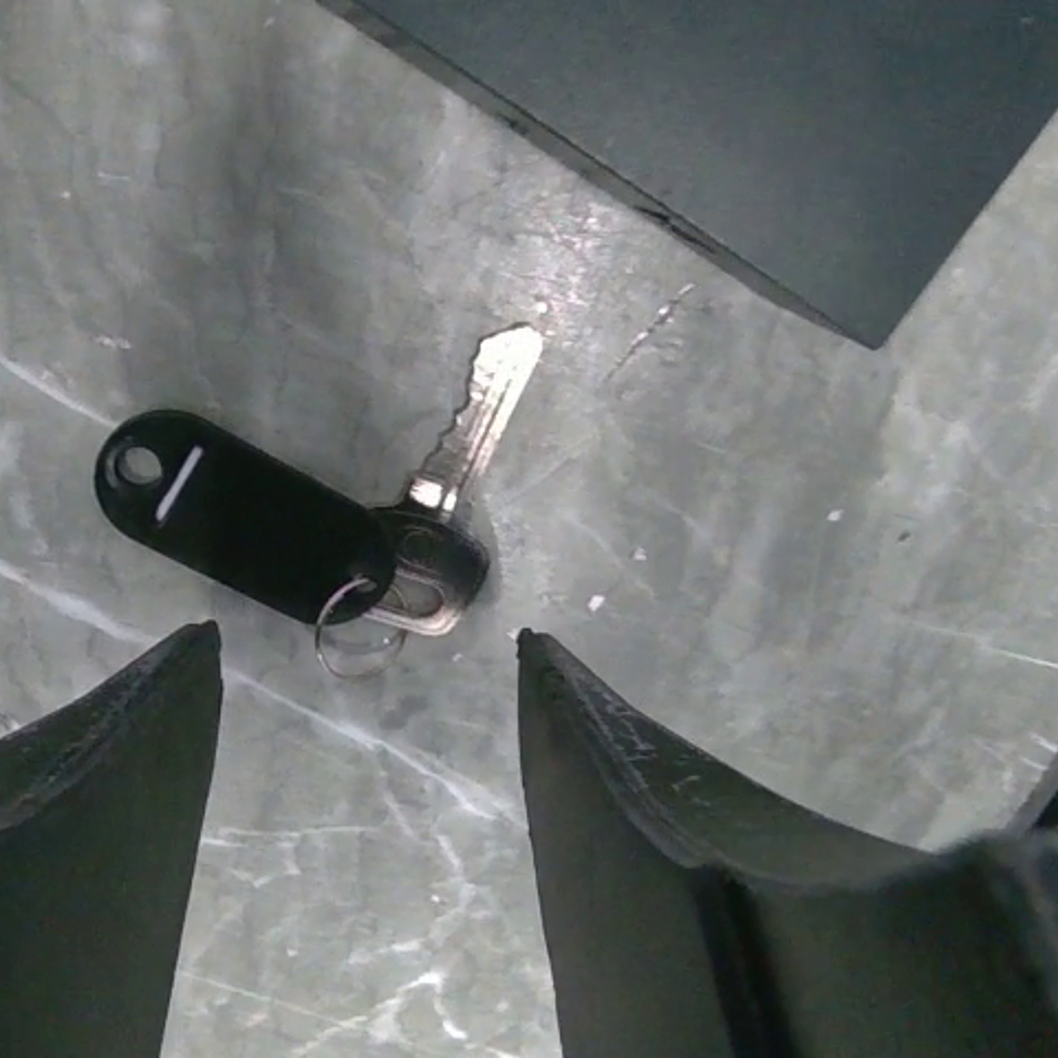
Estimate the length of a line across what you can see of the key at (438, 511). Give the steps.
Actual size ~ 4.9 cm
Edges: (410, 631), (480, 342)
Size in pixels = sqrt((480 - 410)**2 + (631 - 342)**2) = 297 px
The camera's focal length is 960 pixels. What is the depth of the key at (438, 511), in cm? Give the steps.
Distance = focal length * actual size / size in pixels = 960 * 4.9 / 297 = 15.8 cm
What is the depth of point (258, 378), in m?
0.14
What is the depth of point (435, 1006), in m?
0.20
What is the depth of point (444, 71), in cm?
11.7
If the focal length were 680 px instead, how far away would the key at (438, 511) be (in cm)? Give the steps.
Distance = focal length * actual size / size in pixels = 680 * 4.9 / 297 = 11.2 cm
